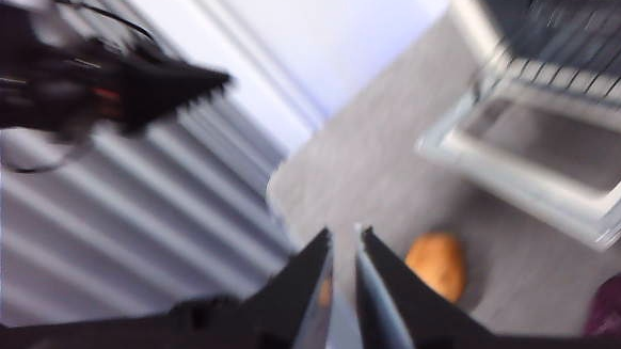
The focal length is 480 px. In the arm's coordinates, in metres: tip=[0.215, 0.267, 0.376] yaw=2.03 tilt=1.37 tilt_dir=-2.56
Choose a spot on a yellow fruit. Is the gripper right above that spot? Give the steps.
Yellow fruit: pixel (434, 258)
Where the gripper would land: (349, 238)
Gap right in the image ≈ -0.062 m (measured in the arm's xy plane; from this camera angle, the point appears right of the landing spot)
Gap up in the image ≈ 0.251 m (measured in the arm's xy plane; from this camera angle, the point appears below the landing spot)
Image right, in the arm's axes = (cos(yaw), sin(yaw)) = (cos(2.03), sin(2.03)) = (-0.443, 0.896)
Image up, in the arm's axes = (-sin(yaw), cos(yaw)) = (-0.896, -0.443)
Move = gap right × image right + gap up × image up = -0.062 × (-0.443, 0.896) + 0.251 × (-0.896, -0.443) = (-0.197, -0.167) m
Target = tip + move = (0.215, 0.267) + (-0.197, -0.167) = (0.018, 0.100) m
Length of the move = √((-0.197)² + (-0.167)²) = 0.258 m
Lined up (within 0.02 m)? 0.258 ≥ 0.02, so no
